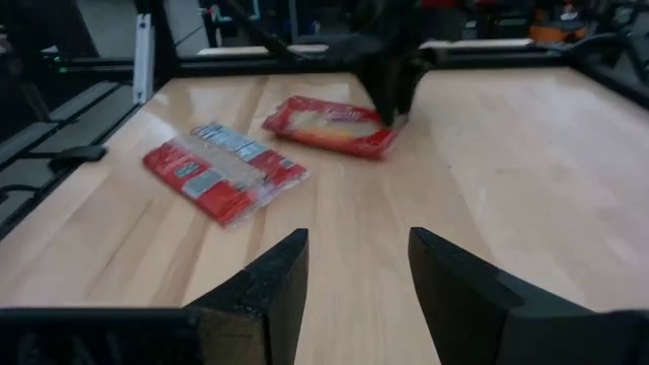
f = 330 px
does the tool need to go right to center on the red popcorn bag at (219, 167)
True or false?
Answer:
False.
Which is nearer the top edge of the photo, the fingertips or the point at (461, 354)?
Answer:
The fingertips.
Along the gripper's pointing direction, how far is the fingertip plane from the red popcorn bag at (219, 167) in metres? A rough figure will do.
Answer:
0.22
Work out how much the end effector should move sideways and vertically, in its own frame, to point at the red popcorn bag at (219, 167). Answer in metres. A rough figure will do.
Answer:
left by 0.12 / down by 0.05
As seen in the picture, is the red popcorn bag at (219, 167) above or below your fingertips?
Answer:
Above.
